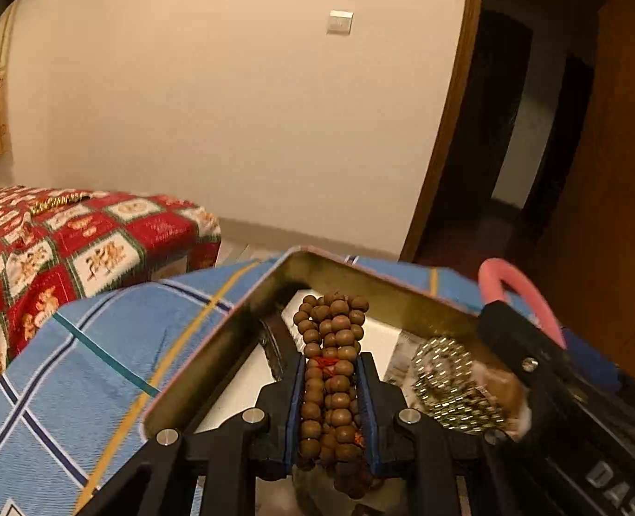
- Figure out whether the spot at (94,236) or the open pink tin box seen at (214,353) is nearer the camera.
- The open pink tin box seen at (214,353).
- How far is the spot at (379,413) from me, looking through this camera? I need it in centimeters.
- ~7.4 cm.
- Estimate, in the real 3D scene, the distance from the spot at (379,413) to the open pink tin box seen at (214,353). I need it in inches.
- ~3.6 in.
